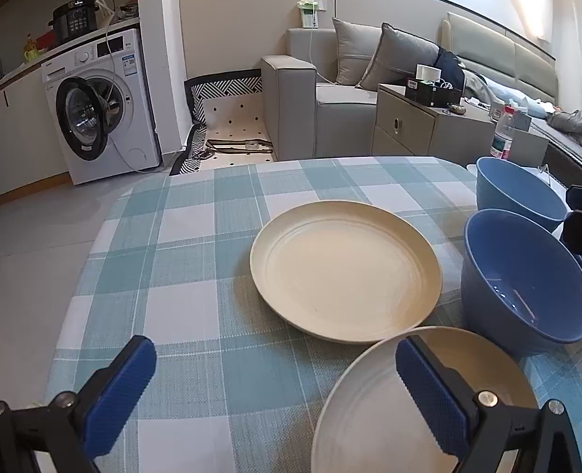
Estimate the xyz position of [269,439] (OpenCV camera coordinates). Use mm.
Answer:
(-14, 147, 171)

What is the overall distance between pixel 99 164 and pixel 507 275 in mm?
1816

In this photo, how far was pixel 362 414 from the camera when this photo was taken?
0.178 m

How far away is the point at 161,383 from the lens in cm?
20.0

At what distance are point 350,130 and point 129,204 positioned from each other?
1204mm

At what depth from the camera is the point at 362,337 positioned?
22.5cm

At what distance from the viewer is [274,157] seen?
5.101 ft

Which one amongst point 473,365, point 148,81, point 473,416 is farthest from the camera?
point 148,81

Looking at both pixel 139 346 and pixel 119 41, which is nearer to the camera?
pixel 139 346

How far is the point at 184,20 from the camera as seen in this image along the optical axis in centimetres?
141.0

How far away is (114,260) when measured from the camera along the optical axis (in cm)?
31.2

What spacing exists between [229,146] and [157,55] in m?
0.735

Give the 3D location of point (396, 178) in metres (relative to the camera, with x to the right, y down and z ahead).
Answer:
(0.183, -0.101, 0.469)

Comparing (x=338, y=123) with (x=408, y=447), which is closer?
(x=408, y=447)

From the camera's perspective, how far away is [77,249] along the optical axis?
1009 millimetres

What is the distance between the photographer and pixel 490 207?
1.037 ft

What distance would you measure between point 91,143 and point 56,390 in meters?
1.445

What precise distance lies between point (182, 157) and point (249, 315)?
1.463 metres

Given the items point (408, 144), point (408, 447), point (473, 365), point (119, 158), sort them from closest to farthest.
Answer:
point (408, 447), point (473, 365), point (408, 144), point (119, 158)

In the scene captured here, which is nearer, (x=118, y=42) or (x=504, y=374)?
(x=504, y=374)

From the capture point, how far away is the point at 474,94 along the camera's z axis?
1268 mm

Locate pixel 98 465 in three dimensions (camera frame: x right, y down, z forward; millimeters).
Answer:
(-149, 178, 131)

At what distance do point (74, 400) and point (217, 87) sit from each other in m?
2.072
